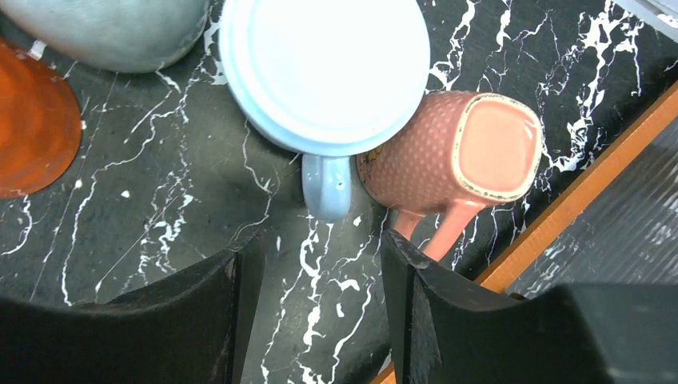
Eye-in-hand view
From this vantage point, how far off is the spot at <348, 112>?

About 16.3 centimetres

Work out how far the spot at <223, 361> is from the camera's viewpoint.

About 9.4 centimetres

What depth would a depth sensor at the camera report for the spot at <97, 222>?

About 21.5 centimetres

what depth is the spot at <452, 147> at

About 16.1 centimetres

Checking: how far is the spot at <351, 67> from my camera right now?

About 16.1 centimetres

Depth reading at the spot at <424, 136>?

About 17.6 centimetres

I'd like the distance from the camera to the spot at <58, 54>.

About 20.5 centimetres

